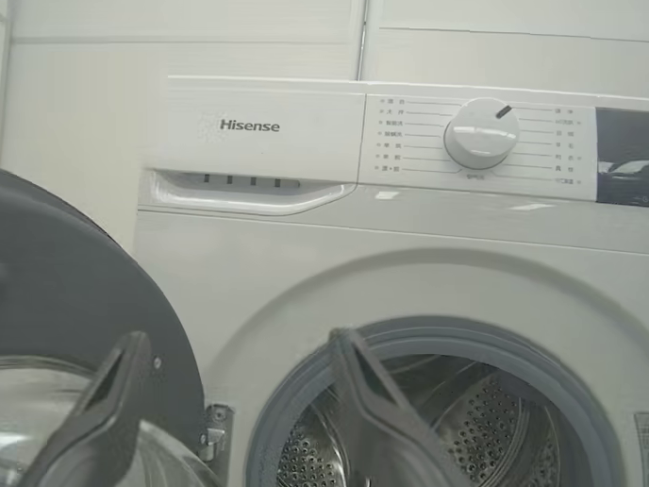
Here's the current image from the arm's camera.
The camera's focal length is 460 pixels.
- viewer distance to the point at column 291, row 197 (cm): 37.4
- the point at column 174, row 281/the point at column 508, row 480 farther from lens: point at column 508, row 480
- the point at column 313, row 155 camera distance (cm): 38.0
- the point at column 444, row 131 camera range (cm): 39.1
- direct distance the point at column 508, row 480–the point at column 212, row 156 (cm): 39.1
